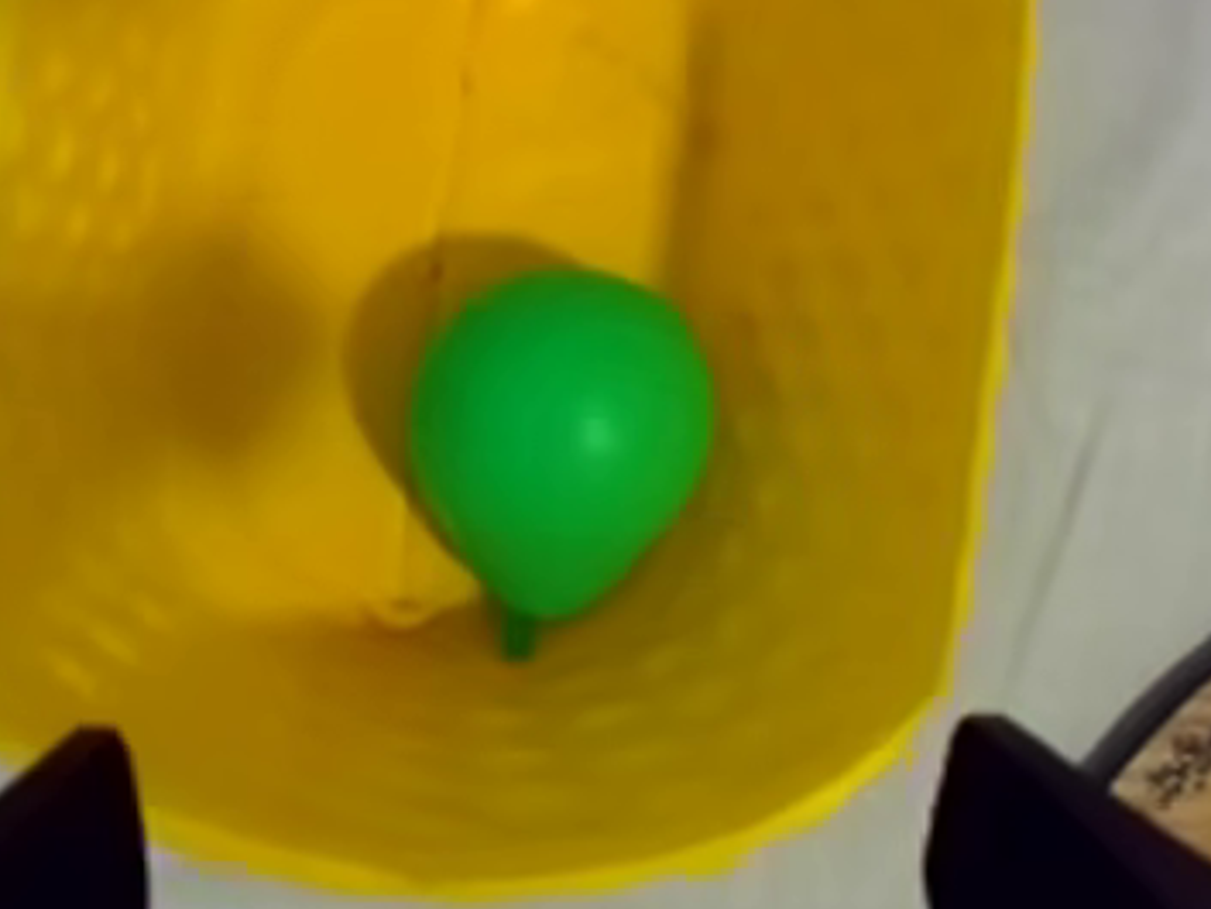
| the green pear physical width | 7 cm |
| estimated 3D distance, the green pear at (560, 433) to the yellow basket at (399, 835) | 9 cm |
